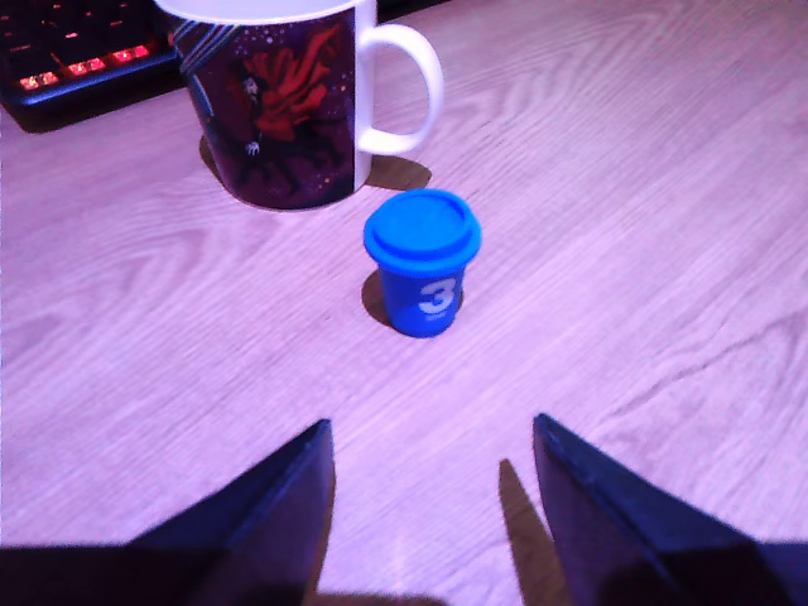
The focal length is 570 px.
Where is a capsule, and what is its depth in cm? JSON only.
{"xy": [422, 260], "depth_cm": 16.8}
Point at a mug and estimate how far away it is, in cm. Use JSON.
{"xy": [283, 107], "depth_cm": 21.1}
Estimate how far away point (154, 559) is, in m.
0.061
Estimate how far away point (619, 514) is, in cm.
8.3
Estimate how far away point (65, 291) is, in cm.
21.3
